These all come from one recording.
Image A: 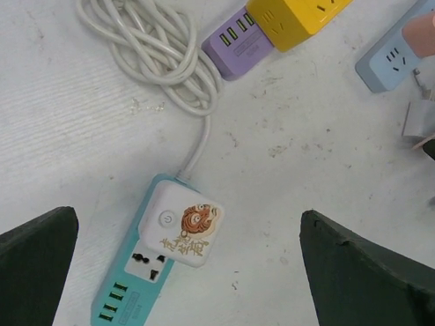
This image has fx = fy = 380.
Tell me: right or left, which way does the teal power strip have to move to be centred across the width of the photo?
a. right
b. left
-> a.
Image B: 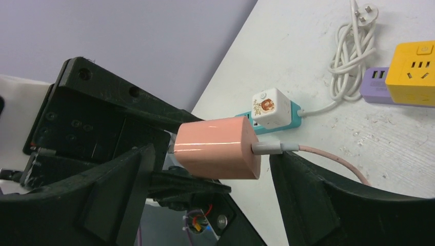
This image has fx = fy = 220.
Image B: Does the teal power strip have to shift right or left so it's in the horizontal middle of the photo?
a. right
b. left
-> b.
